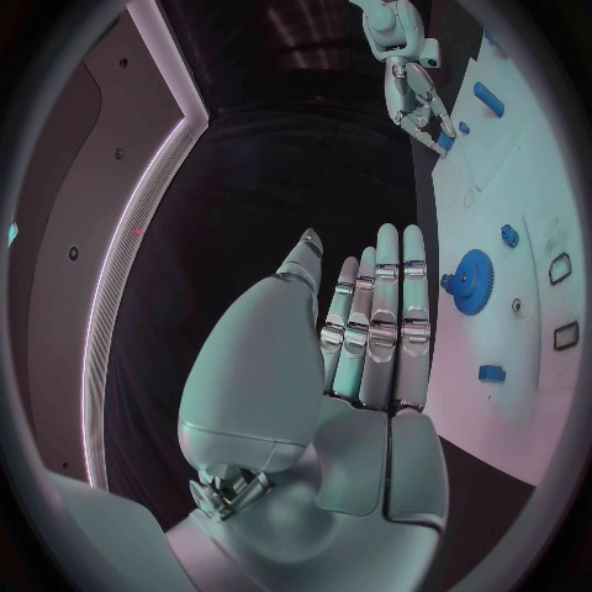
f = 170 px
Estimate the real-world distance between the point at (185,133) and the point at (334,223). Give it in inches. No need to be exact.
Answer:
~48 in
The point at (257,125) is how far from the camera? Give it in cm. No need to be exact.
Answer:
81 cm.
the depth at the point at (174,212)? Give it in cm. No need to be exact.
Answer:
It's about 77 cm away.
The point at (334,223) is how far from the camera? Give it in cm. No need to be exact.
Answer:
Estimated at 61 cm.
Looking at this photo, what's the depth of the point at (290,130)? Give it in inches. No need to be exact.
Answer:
I'd estimate 30 in.
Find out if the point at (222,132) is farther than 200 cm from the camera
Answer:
No
